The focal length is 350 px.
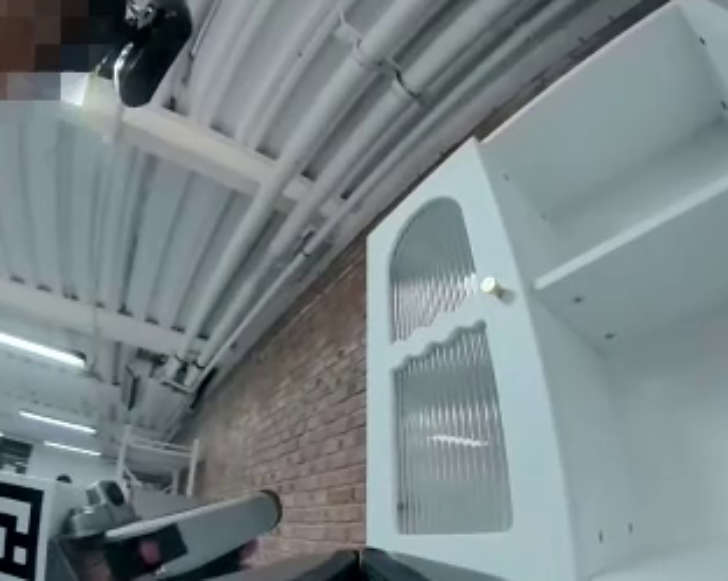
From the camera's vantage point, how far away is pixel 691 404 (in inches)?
14.35

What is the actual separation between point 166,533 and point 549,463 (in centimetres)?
31.4

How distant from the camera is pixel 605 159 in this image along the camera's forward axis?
576 mm

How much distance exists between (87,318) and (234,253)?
1.851m

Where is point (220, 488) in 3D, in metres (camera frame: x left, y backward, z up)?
(0.937, -1.923, -1.236)

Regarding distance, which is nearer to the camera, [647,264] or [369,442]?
[647,264]

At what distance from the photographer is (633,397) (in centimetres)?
43.6

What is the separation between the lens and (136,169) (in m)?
1.662

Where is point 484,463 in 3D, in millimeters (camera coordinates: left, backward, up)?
(-136, -348, -188)

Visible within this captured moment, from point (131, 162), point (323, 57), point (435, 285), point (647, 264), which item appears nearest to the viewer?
point (647, 264)

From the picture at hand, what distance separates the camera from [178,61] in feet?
4.254

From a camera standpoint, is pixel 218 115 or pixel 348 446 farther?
pixel 218 115

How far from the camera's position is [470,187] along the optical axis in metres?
0.542

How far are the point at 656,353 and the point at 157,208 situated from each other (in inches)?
88.35

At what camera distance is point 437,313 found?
498 mm

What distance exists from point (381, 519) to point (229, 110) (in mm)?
1676

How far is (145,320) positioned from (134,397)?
114.8 cm

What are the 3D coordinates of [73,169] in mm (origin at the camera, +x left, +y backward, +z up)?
(1534, -1601, 723)

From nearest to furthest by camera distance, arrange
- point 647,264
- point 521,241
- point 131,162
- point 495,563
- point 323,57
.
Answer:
1. point 495,563
2. point 647,264
3. point 521,241
4. point 323,57
5. point 131,162

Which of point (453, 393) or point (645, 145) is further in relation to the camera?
point (645, 145)

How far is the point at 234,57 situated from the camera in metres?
1.308

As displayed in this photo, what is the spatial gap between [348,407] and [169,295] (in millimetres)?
1985

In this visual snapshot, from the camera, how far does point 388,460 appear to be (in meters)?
0.455
